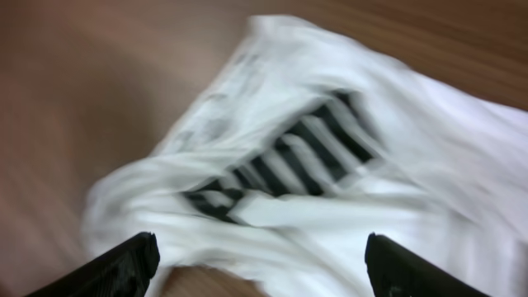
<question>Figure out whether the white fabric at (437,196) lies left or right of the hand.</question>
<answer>right</answer>
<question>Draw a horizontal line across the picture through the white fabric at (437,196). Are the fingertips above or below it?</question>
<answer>below</answer>
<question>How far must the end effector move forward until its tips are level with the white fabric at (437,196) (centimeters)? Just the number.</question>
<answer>13</answer>
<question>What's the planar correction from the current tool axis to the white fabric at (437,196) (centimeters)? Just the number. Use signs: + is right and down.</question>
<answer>[16, 7]</answer>
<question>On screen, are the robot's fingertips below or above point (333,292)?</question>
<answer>above</answer>
